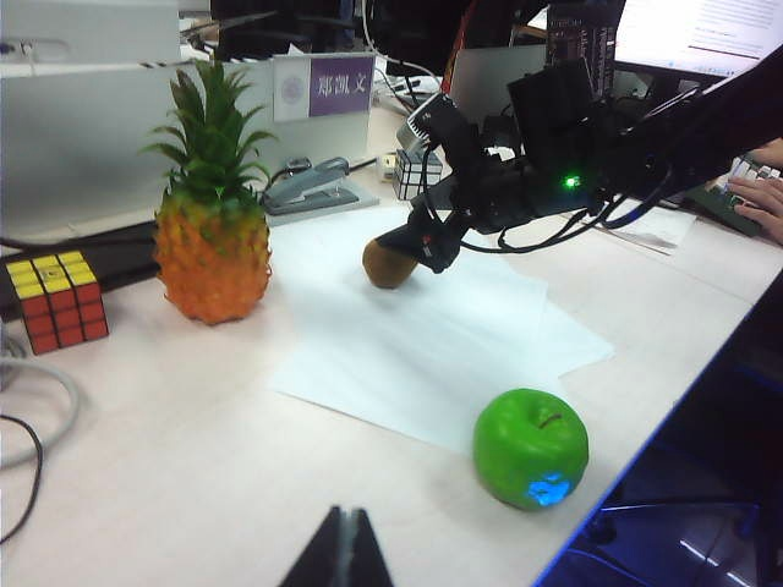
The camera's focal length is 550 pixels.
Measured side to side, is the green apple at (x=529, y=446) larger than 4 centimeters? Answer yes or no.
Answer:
yes
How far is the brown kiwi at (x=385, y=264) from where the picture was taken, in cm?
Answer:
58 centimeters
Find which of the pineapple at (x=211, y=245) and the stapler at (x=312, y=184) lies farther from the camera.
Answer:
the stapler
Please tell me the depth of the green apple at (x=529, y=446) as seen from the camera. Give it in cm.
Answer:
36 centimeters
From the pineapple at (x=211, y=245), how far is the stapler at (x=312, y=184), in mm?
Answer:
285 millimeters
